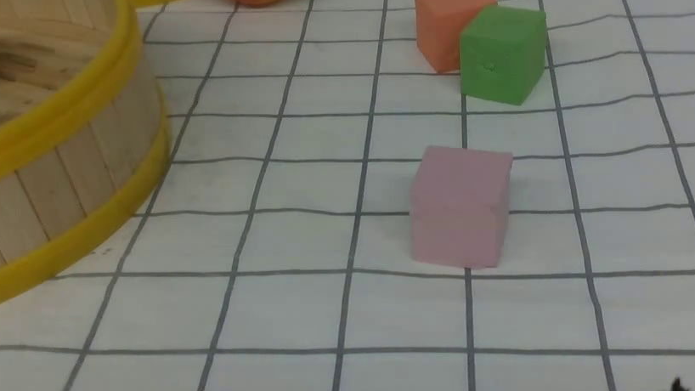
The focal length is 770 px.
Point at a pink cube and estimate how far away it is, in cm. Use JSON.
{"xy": [462, 176], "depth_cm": 31.9}
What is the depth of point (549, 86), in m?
0.430
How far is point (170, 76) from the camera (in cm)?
46.2
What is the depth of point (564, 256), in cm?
33.4
